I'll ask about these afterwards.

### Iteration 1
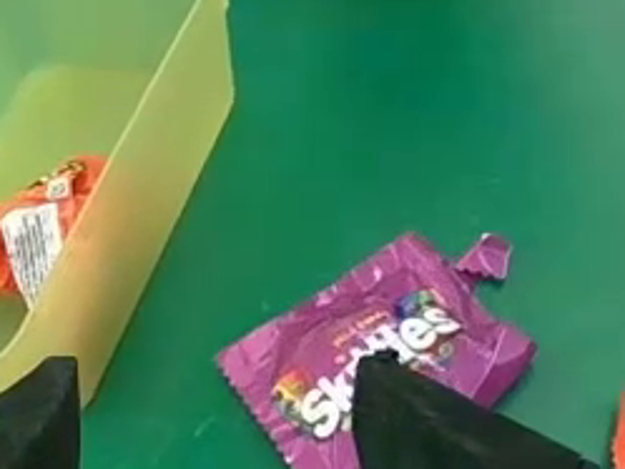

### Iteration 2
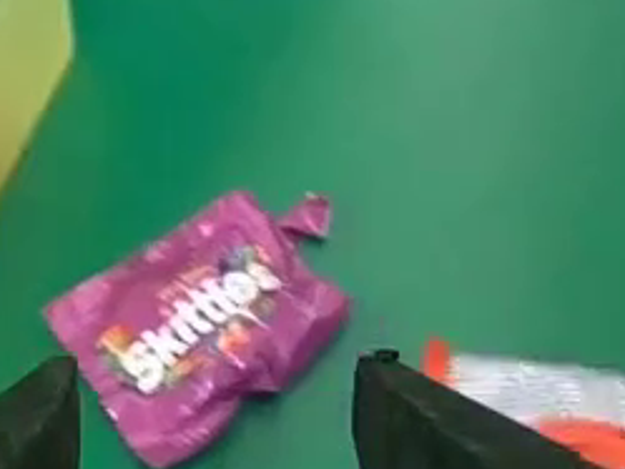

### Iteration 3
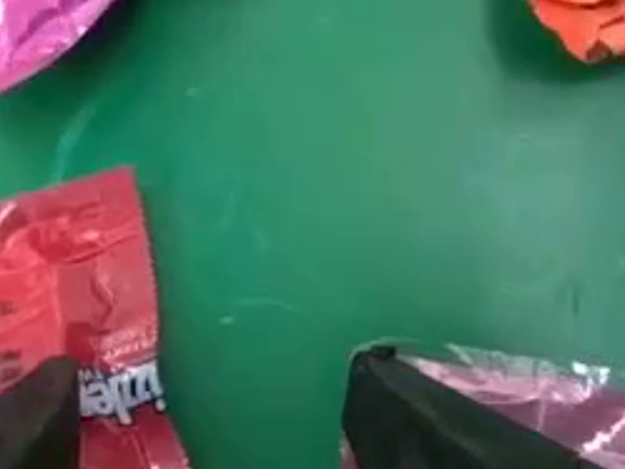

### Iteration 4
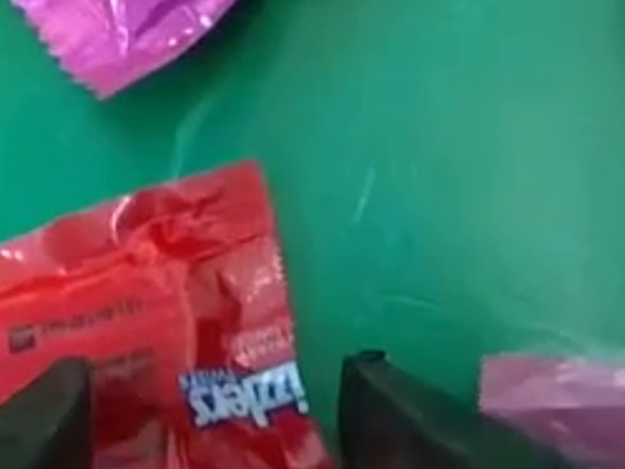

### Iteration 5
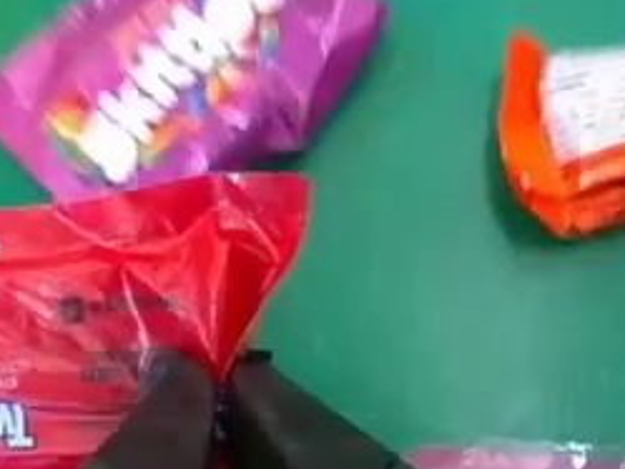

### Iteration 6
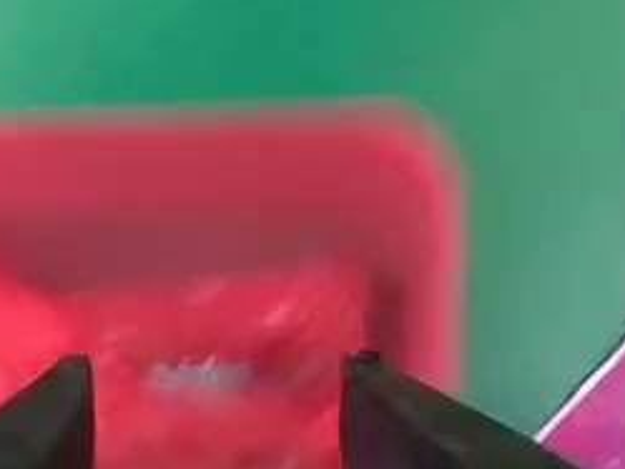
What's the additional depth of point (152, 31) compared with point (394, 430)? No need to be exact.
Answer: approx. 153 mm
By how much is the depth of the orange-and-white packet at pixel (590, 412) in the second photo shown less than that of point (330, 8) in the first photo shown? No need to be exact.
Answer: 132 mm
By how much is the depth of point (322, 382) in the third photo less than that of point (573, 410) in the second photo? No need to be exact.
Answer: 119 mm
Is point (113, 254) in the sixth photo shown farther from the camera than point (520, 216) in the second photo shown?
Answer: no
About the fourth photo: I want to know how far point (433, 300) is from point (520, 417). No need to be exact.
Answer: approx. 18 mm
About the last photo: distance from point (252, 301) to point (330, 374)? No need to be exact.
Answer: approx. 23 mm
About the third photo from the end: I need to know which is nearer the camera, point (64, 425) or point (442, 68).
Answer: point (64, 425)
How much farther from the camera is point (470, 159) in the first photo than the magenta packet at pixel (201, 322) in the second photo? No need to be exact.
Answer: 60 mm
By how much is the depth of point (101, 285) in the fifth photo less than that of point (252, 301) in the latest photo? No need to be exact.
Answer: 76 mm
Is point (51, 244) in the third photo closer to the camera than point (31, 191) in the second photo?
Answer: yes
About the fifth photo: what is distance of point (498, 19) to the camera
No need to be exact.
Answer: approx. 186 mm
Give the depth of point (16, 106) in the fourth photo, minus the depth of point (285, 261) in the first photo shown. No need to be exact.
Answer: -167 mm
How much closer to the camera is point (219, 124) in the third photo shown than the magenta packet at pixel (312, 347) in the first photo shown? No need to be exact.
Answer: 141 mm
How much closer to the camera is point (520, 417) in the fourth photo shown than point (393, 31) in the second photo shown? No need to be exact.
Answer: 218 mm
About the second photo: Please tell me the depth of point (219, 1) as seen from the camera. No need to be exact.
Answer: approx. 335 mm
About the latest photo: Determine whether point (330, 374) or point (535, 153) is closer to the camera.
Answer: point (330, 374)
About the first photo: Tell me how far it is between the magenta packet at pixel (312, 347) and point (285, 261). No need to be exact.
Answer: approx. 42 mm
